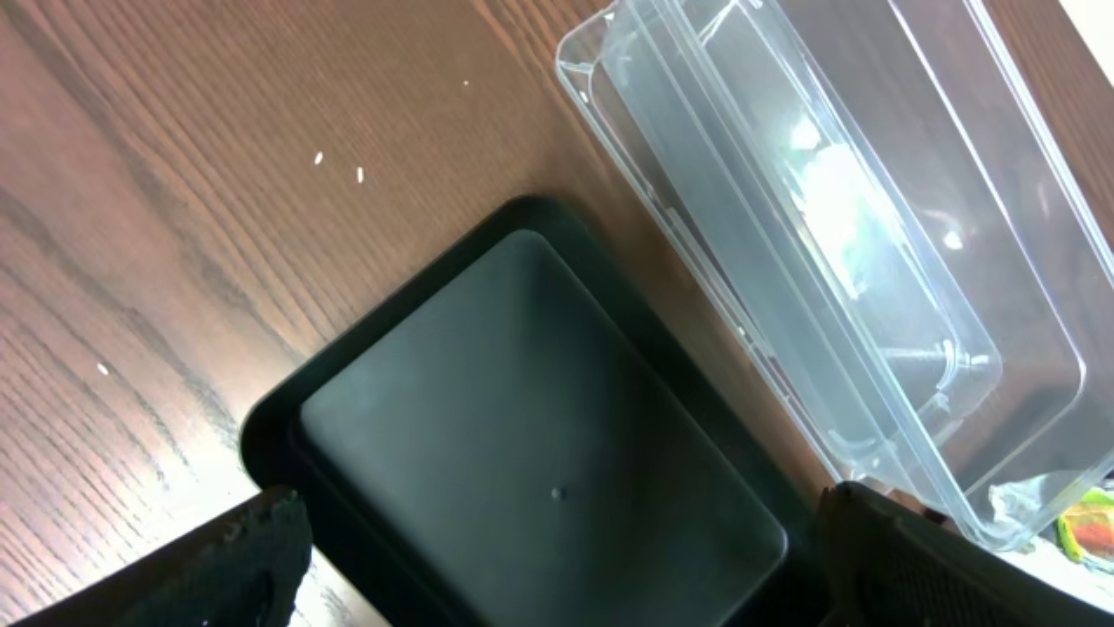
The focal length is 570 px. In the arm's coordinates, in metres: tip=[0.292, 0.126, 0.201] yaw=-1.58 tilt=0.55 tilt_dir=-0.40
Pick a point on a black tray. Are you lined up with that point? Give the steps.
Black tray: at (521, 434)
Spot straight below the gripper: (469, 399)
Gap right in the picture ~ 0.027 m
Gap up in the picture ~ -0.019 m
Picture right, in the arm's axes = (cos(yaw), sin(yaw)) = (cos(-1.58), sin(-1.58)) = (-0.009, -1.000)
Picture up, in the arm's axes = (-sin(yaw), cos(yaw)) = (1.000, -0.009)
Move = gap right * picture right + gap up * picture up = 0.027 * (-0.009, -1.000) + (-0.019) * (1.000, -0.009) = (-0.019, -0.027) m
Goal = tip + move = (0.292, 0.126) + (-0.019, -0.027) = (0.273, 0.099) m
Distance to move = sqrt((-0.019)**2 + (-0.027)**2) = 0.033 m
Lined up (within 0.02 m)? 0.033 >= 0.02, so no
